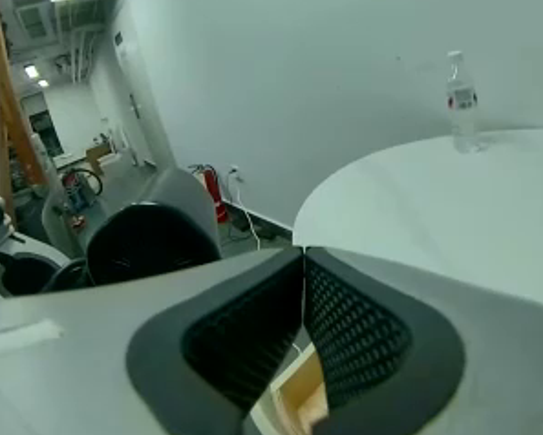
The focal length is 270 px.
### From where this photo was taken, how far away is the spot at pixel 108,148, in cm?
508.1

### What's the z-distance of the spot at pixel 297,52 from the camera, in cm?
87.8

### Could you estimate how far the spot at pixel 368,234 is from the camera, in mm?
454

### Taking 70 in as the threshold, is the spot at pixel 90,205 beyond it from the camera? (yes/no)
Yes

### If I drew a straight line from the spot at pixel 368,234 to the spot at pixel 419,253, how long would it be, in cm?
9.3

